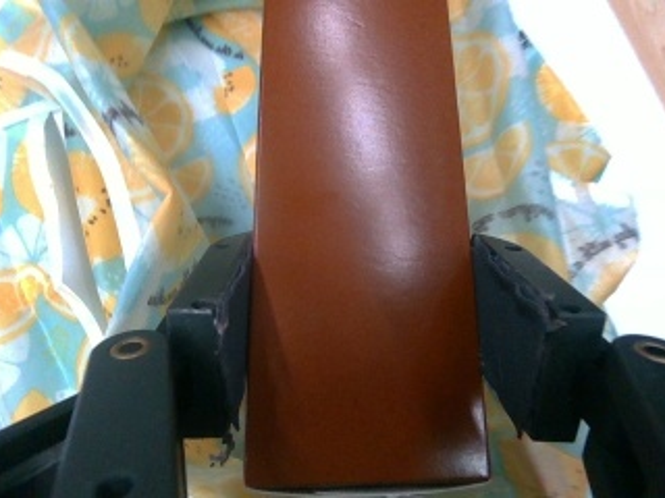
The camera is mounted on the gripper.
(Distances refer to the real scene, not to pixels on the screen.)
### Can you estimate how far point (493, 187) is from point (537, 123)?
Close to 2.6 cm.

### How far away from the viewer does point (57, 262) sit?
About 16.8 cm.

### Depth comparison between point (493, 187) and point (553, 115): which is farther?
Farther: point (553, 115)

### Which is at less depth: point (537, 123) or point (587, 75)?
That would be point (537, 123).

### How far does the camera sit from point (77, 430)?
The camera is 4.9 cm from point (77, 430).

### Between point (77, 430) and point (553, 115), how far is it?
Best guess: 22.8 cm.

